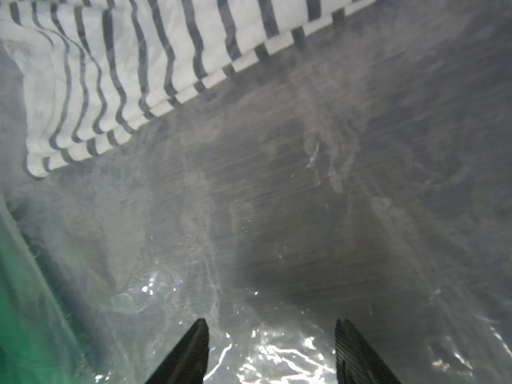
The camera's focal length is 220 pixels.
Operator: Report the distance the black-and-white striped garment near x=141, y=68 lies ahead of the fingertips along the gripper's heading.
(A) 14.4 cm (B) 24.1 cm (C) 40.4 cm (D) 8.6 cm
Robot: D
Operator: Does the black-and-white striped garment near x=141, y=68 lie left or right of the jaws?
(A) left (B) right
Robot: A
